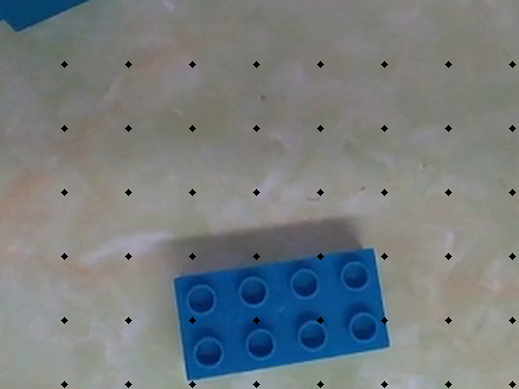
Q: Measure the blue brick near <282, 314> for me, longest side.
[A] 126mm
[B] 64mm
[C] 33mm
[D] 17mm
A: [B] 64mm
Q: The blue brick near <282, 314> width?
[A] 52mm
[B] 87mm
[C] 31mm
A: [C] 31mm
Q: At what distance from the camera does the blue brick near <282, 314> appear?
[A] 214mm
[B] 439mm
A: [A] 214mm
